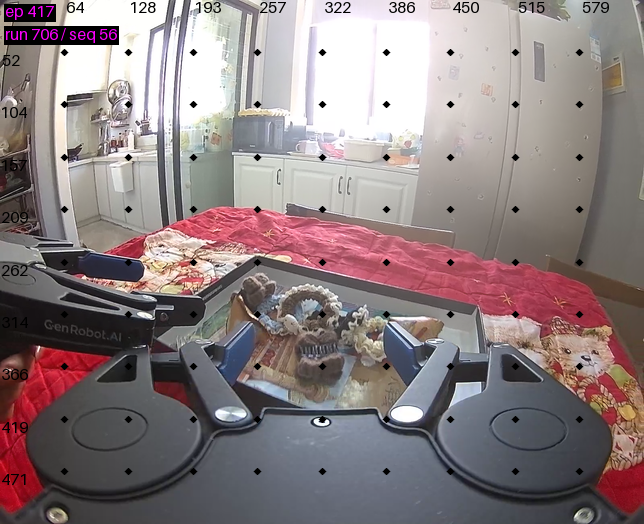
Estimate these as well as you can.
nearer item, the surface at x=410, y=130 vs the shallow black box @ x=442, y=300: the shallow black box @ x=442, y=300
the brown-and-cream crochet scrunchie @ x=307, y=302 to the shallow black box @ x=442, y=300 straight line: 0.17 m
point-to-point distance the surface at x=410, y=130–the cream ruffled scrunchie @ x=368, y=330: 1.84 m
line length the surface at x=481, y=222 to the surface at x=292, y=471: 1.46 m
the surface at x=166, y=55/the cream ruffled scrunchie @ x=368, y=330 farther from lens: the surface at x=166, y=55
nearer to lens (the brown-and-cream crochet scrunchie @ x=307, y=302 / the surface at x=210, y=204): the brown-and-cream crochet scrunchie @ x=307, y=302
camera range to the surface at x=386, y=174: 1.75 m
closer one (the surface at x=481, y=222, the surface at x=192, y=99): the surface at x=481, y=222
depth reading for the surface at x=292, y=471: 0.04 m
